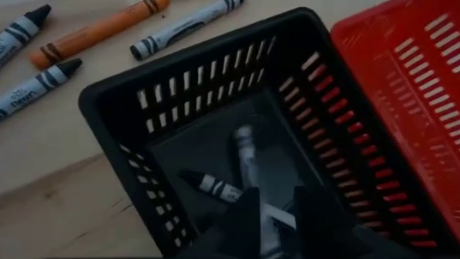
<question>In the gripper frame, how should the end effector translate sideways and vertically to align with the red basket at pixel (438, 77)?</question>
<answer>Move 12.4 centimeters right and 3.6 centimeters up.</answer>
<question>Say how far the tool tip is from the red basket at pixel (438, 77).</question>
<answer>Roughly 17.0 centimeters.</answer>
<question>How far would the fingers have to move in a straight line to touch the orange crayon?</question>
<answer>13.3 centimeters in a straight line.</answer>
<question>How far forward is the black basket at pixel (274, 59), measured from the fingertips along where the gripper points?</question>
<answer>About 6.4 centimeters, forward only.</answer>
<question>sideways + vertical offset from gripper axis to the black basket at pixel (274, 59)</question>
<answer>Move 0.1 centimeters right and 5.0 centimeters up.</answer>
